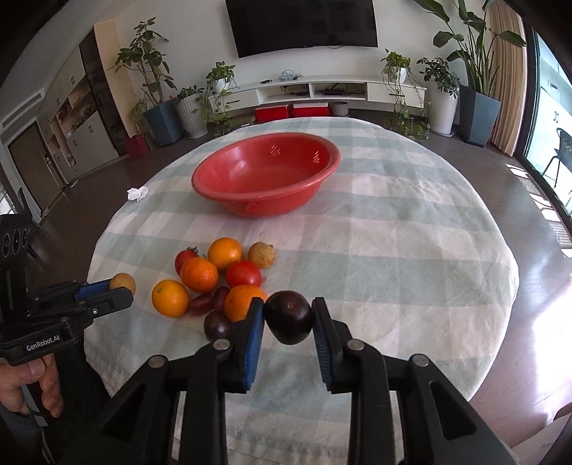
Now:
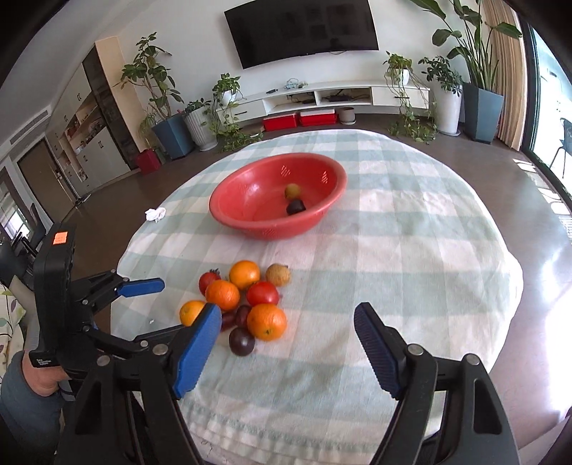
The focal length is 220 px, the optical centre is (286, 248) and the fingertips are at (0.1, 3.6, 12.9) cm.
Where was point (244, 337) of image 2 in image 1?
[220, 323]
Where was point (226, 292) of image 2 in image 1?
[203, 270]
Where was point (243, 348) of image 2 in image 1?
[219, 336]
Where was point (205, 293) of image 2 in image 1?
[180, 271]
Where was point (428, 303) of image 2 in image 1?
[426, 291]
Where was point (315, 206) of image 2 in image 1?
[305, 180]
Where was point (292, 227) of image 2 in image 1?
[279, 201]
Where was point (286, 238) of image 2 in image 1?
[272, 216]
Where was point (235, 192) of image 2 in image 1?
[220, 168]
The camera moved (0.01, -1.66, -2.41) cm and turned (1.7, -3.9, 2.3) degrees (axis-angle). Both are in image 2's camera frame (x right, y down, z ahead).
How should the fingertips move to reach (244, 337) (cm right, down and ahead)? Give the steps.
Match in image 1: (220, 323)
Lens distortion: small
Corrected for the turn = (220, 323) rotated by (-1.7, 3.9, -2.3) degrees = (239, 331)
Parallax in y = 331 - 337 = -6 px, too small to triangulate
Depth by eye ≈ 19.5 cm
Right of the camera ≈ -4.1 cm
Down from the camera ≈ 8.5 cm
From the fingertips = (right, down, depth) - fingertips = (-4.1, 8.5, 19.5) - (0.1, 3.6, 12.9) = (-4.2, 4.9, 6.6) cm
Between the fingers? no
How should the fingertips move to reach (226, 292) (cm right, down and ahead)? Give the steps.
Match in image 1: (203, 270)
Lens distortion: small
Corrected for the turn = (203, 270) rotated by (-1.7, 3.9, -2.3) degrees = (220, 279)
Parallax in y = 279 - 292 = -13 px
Pixels from centre = 279 - 248 = 31 px
Depth = (focal length × move down - pixels from centre × move ahead) / parallax = (220 × (-1.66) - 31 × (-2.41)) / (-13) = (-365.2 - (-74.71)) / (-13) = -290.49 / (-13) = 22.3 cm
Right of the camera ≈ -6.4 cm
Down from the camera ≈ 4.6 cm
From the fingertips = (right, down, depth) - fingertips = (-6.4, 4.6, 22.3) - (0.1, 3.6, 12.9) = (-6.5, 1.0, 9.4) cm
Between the fingers? no
